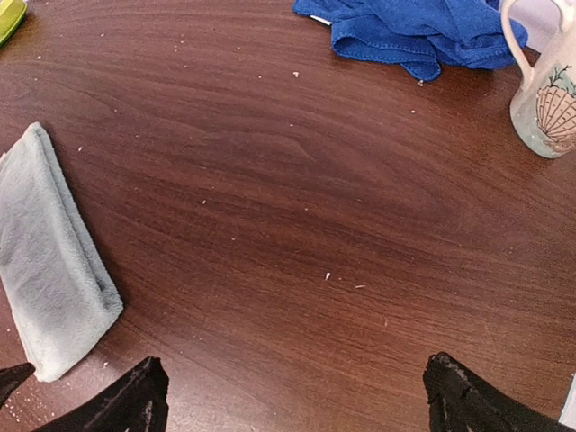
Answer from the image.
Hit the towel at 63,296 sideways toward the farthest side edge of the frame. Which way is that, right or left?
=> Right
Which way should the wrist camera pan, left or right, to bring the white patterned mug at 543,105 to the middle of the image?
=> Right
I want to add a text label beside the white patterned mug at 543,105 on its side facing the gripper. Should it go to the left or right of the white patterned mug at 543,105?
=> Left
